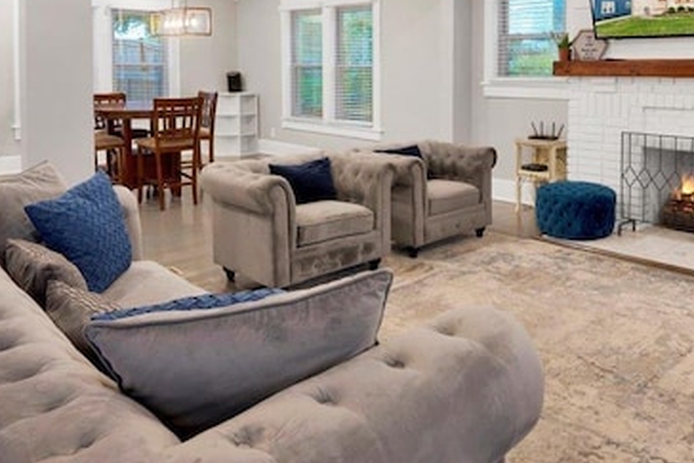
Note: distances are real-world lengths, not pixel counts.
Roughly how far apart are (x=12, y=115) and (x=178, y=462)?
29.9 ft

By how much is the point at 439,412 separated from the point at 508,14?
20.3 feet

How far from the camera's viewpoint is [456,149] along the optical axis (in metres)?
5.29

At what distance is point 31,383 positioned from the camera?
1174mm

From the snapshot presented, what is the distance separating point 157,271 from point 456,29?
15.8 feet

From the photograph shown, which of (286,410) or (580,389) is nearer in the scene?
(286,410)

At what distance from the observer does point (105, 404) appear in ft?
3.65

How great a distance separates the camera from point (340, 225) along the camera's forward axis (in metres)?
4.28

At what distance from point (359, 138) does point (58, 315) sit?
283 inches

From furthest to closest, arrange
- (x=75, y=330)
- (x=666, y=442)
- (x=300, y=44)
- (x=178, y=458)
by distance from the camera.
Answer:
(x=300, y=44)
(x=666, y=442)
(x=75, y=330)
(x=178, y=458)

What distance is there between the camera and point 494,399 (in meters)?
1.25

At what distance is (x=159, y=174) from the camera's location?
685 centimetres

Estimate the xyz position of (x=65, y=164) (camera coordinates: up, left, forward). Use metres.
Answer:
(0.42, 1.66, 4.42)

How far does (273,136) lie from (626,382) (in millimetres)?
8029

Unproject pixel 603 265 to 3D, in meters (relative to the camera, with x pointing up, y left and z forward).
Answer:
(-0.24, -1.72, 4.48)

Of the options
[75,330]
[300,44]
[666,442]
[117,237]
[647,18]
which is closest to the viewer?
[75,330]

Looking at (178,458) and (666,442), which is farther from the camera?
(666,442)

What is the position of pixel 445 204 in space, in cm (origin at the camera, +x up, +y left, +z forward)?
(19, -72, 495)

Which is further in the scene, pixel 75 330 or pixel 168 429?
pixel 75 330

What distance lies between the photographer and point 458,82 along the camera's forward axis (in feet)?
22.4

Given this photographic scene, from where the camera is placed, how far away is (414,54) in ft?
24.9

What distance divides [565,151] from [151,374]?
551cm

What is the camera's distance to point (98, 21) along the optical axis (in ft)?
30.9
